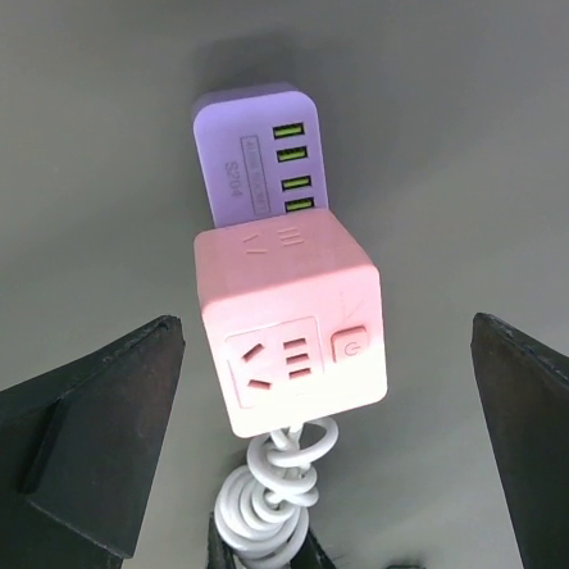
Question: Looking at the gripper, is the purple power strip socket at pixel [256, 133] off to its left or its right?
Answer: Left.

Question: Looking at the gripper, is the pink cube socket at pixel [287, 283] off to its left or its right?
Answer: Left.

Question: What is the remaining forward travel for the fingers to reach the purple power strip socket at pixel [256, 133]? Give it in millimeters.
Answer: Around 71 mm.

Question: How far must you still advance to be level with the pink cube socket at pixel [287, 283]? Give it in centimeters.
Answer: Around 1.2 cm.

